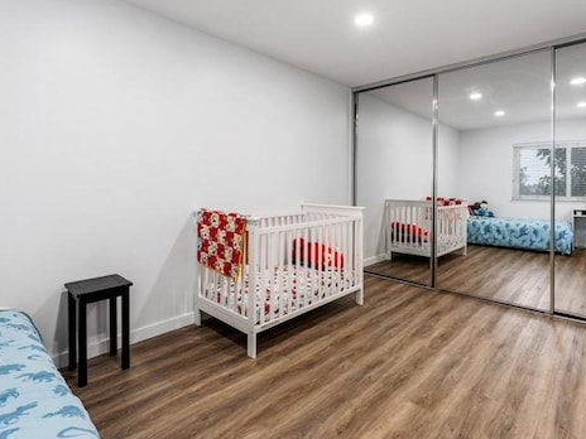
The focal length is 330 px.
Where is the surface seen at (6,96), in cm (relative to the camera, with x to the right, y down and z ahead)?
(-172, -74, 192)

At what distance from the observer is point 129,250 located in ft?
8.22

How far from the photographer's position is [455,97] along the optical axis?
3786 mm

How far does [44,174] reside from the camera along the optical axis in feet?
6.85

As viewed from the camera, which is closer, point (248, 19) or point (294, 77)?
point (248, 19)

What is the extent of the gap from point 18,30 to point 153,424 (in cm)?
241

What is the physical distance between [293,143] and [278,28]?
4.10ft

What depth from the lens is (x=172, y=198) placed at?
2.71 metres

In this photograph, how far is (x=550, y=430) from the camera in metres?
1.72

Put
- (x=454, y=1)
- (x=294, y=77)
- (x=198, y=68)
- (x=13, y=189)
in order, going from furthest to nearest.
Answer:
(x=294, y=77), (x=198, y=68), (x=454, y=1), (x=13, y=189)

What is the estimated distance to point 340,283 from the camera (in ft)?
10.5

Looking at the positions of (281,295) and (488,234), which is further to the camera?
(488,234)

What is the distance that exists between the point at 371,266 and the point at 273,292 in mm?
2515

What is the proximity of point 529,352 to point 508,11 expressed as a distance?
257 cm

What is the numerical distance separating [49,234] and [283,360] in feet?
5.81

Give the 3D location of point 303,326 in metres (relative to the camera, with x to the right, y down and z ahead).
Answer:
(0.09, 0.93, 2.95)

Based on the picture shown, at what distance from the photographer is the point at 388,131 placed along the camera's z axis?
15.4 feet

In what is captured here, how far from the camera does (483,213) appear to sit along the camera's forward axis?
4.05m

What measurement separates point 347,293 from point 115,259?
2.05 meters

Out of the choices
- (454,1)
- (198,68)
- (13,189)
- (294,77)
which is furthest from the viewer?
(294,77)

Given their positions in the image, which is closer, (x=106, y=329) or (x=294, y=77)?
(x=106, y=329)

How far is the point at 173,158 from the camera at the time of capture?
8.82 feet

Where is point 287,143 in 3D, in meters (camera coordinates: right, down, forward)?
(-0.07, -0.86, 3.67)
